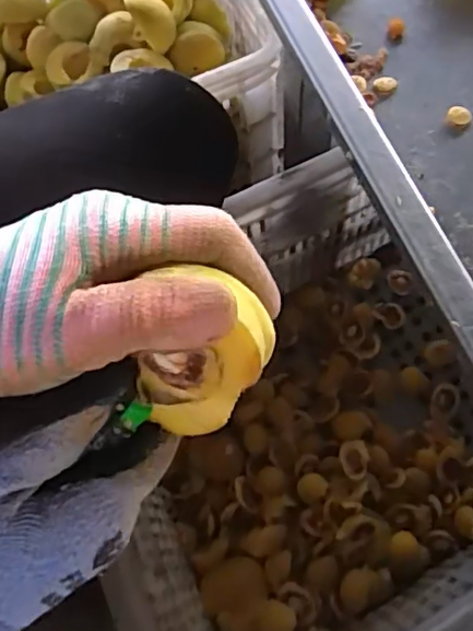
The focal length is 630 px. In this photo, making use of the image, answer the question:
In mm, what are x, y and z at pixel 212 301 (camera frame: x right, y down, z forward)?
(-7, -6, 212)

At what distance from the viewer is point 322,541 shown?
0.664 m

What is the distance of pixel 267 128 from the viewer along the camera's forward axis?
69.4 centimetres

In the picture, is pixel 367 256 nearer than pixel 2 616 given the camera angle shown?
No

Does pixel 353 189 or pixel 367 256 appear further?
pixel 367 256

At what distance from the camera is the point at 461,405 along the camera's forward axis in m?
0.735

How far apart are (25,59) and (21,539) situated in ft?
2.234

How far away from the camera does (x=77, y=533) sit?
23.2 cm

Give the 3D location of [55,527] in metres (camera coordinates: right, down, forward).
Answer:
(-0.059, 0.068, 0.230)

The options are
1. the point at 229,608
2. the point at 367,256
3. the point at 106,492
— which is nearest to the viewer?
the point at 106,492

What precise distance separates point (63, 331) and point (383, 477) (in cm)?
54.4

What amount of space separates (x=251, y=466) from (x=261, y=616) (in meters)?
0.132

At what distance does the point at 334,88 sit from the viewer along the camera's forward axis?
0.351 meters

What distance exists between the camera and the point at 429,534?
0.666 meters

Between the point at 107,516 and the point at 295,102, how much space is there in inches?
17.58

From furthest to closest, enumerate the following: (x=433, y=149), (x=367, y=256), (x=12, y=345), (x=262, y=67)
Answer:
(x=367, y=256) → (x=262, y=67) → (x=433, y=149) → (x=12, y=345)

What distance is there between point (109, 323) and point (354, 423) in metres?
0.543

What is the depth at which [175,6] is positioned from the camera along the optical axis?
667mm

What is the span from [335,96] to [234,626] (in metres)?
0.506

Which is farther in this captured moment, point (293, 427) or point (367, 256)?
point (367, 256)

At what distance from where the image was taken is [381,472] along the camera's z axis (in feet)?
2.264

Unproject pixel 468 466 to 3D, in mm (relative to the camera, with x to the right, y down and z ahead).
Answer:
(245, 154, 688)

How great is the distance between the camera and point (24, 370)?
22.1cm
